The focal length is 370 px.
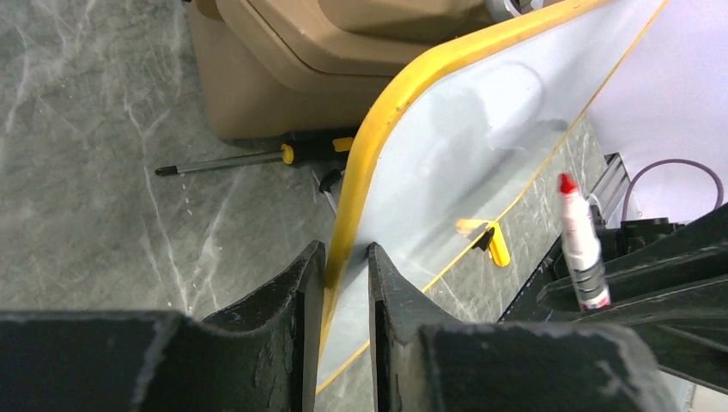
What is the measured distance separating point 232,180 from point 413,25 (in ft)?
0.67

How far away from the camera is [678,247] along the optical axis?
137 mm

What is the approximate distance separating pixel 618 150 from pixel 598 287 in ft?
2.58

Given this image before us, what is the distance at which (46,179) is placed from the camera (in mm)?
230

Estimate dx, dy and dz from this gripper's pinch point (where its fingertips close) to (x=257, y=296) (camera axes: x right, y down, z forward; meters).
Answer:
(-0.019, 0.004, -0.060)

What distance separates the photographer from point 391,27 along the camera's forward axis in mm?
143

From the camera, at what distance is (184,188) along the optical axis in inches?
10.88

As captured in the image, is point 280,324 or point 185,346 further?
point 280,324

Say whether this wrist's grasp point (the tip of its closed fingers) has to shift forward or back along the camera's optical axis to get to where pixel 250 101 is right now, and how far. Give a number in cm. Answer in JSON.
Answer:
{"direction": "forward", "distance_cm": 6.4}

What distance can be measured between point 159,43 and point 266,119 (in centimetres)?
11.7

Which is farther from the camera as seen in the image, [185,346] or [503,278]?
[503,278]

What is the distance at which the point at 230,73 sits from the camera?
0.718 ft

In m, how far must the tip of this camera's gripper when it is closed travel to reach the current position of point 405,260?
0.05

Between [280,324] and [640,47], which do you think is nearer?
[280,324]

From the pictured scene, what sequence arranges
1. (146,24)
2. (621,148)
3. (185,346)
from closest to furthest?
(185,346), (146,24), (621,148)

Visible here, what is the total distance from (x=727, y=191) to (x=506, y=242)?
1.677 ft

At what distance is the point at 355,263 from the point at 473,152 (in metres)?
0.07

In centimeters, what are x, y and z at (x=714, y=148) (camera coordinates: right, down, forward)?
(62.3, -10.7, 64.9)

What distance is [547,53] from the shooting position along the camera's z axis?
0.15 metres

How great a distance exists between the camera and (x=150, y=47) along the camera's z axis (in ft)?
0.90

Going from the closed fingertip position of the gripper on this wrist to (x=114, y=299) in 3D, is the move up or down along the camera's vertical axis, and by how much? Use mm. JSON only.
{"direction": "down", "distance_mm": 43}

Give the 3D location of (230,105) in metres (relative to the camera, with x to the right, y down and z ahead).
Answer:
(-0.085, -0.066, 0.236)

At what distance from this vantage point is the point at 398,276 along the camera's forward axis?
0.11 meters

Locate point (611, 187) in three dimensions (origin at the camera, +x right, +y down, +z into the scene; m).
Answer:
(0.486, -0.041, 0.717)

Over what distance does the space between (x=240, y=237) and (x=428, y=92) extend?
0.23 meters

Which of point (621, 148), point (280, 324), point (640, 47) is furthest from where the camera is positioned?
point (621, 148)

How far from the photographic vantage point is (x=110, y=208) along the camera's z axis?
24.8 centimetres
